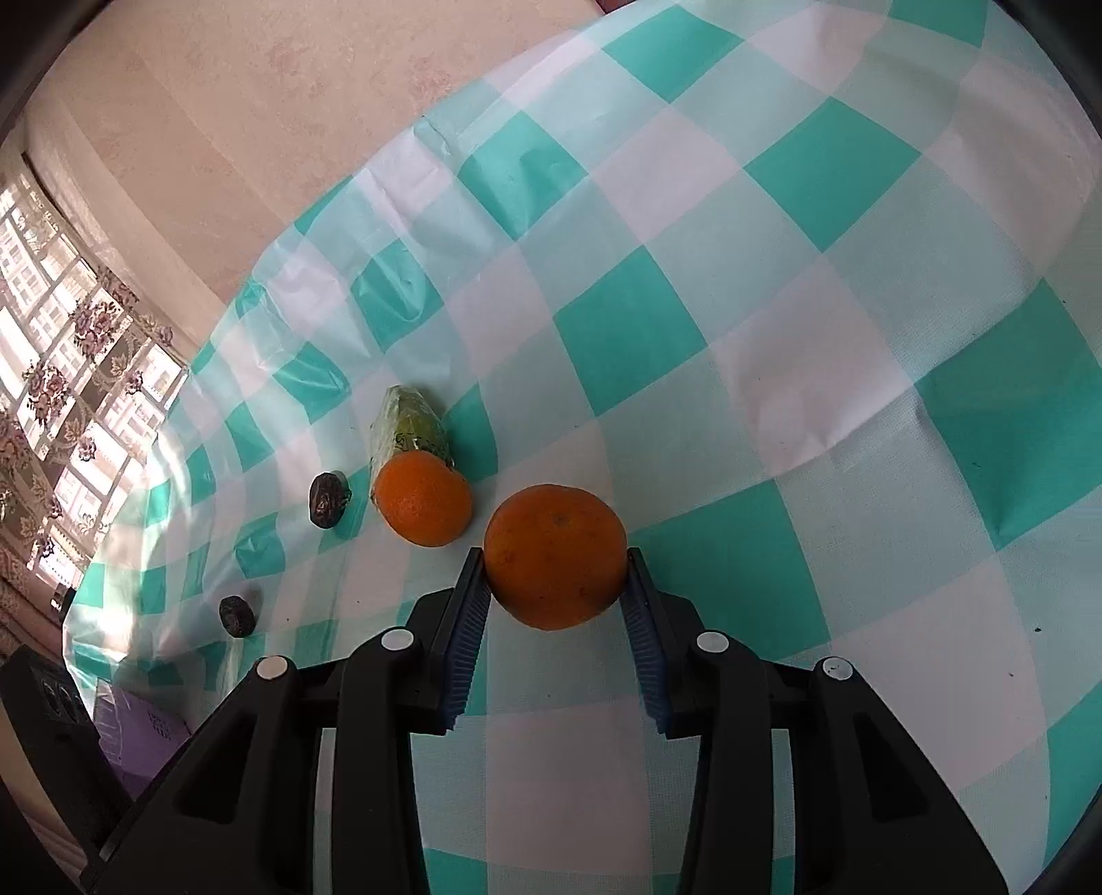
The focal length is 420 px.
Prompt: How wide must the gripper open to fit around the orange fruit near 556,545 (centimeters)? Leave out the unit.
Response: 3.7

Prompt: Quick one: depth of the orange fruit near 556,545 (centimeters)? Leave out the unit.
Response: 10.3

